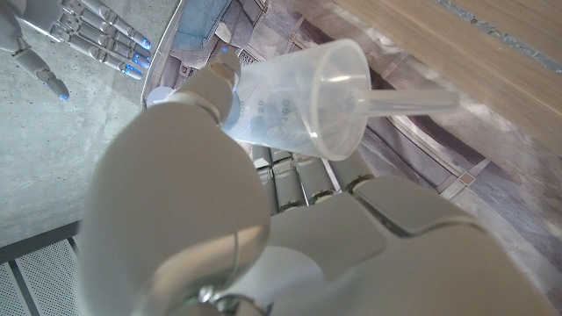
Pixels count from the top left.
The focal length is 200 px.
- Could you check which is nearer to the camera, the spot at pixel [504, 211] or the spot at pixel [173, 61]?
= spot at pixel [504, 211]
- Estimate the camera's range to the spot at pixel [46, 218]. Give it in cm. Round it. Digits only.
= 100
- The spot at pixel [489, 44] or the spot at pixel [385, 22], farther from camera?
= spot at pixel [385, 22]
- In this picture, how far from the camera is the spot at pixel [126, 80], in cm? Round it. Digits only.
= 88
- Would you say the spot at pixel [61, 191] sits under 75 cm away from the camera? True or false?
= False.
